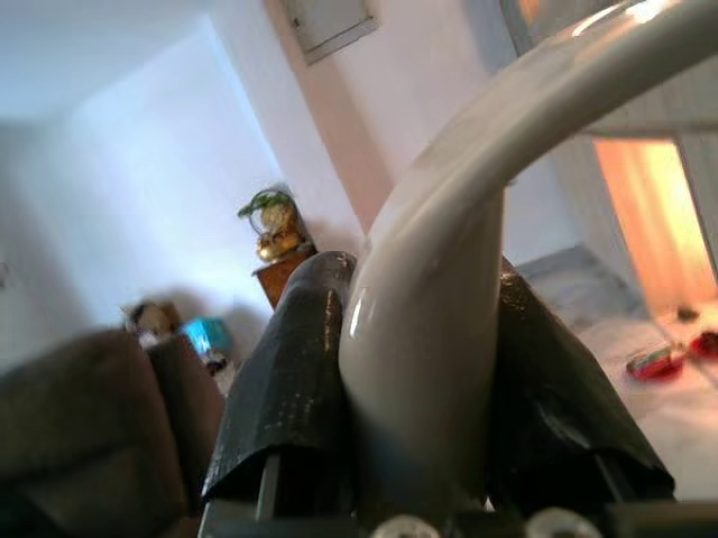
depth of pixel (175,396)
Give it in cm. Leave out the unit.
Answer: 87.6
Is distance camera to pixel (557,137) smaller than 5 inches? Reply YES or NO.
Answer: YES
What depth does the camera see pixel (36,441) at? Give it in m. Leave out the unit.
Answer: 0.807
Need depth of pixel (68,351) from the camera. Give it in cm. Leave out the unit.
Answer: 82.0
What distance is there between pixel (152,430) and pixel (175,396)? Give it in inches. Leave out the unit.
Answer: 3.0
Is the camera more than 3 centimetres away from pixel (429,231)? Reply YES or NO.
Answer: YES
